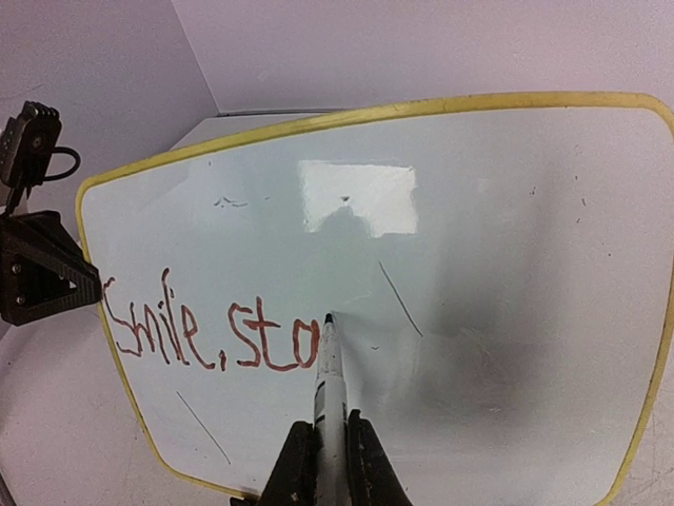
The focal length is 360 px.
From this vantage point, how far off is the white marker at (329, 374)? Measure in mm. 111 mm
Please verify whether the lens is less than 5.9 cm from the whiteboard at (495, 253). no
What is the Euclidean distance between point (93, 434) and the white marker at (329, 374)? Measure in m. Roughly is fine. 0.31 m
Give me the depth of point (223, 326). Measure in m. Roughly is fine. 0.16 m
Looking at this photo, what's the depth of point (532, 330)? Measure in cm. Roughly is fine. 12 cm
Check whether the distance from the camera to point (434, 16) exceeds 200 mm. yes
